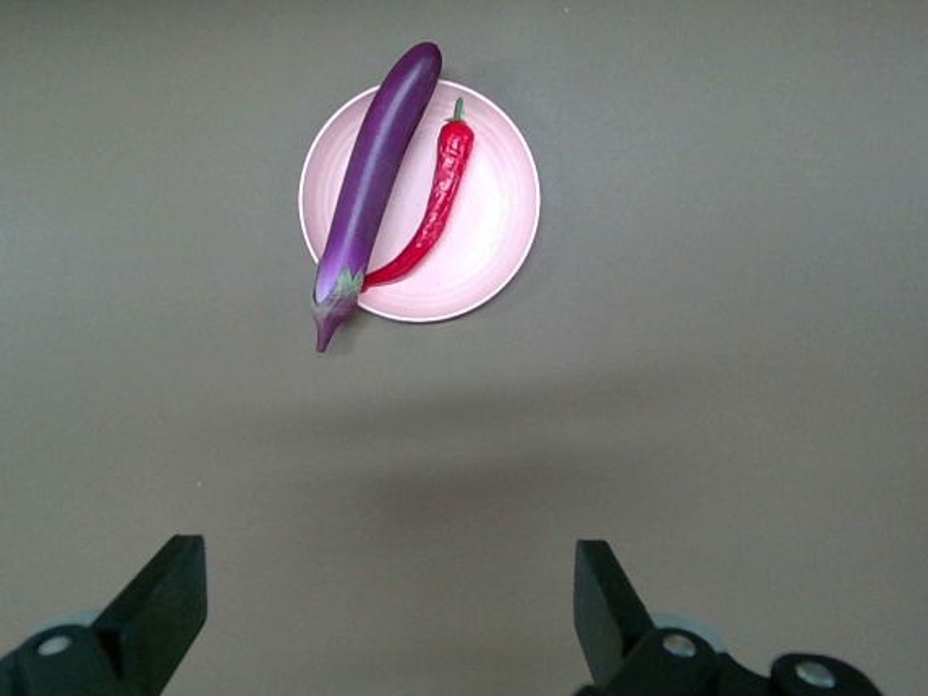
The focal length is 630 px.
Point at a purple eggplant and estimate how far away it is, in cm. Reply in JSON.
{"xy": [400, 101], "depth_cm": 47.6}
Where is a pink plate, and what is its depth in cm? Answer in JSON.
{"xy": [480, 251], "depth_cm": 52.7}
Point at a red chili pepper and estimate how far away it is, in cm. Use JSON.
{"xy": [457, 136], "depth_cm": 50.4}
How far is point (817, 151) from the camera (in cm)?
51.6
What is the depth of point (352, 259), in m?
0.488
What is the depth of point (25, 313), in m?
0.562
